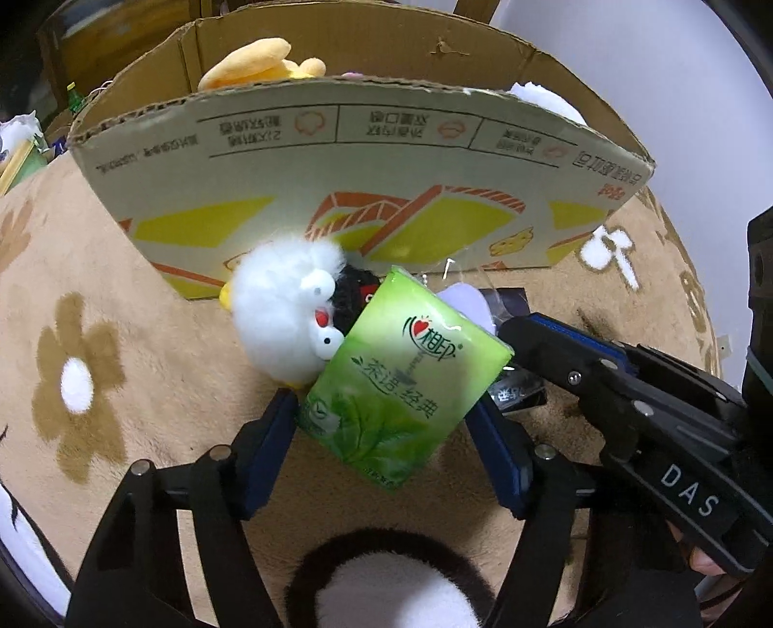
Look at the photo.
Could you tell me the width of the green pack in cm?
4.9
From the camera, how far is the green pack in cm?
9.7
